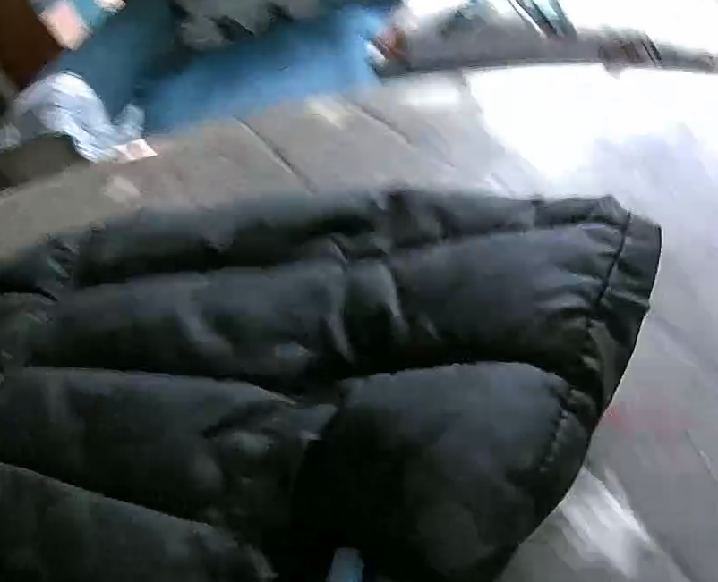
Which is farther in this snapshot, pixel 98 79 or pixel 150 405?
pixel 98 79

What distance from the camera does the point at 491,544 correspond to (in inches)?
4.02

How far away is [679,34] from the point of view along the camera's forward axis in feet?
1.963

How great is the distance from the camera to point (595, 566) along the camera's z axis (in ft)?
0.492

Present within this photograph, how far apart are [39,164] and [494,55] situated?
32.81 inches

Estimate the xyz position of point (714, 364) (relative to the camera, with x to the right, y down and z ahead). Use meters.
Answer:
(0.136, 0.022, 0.178)

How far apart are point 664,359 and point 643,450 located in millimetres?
40

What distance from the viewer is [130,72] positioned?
1074 mm

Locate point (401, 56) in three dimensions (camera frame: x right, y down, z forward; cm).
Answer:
(5.7, -37.0, 80.4)

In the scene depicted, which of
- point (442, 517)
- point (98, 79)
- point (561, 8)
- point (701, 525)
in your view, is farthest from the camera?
point (98, 79)

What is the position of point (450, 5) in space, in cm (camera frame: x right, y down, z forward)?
(12.8, -45.5, 77.1)

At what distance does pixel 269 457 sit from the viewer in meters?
0.147

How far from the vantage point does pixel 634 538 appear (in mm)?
151

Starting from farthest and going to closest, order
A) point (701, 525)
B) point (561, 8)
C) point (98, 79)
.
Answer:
point (98, 79), point (561, 8), point (701, 525)

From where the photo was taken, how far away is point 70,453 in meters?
0.167

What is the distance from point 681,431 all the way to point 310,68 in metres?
0.929

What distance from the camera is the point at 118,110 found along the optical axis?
41.18 inches

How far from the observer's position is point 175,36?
1.171m

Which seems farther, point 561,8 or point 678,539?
point 561,8

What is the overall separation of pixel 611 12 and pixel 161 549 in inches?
31.70

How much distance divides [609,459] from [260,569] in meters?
0.122
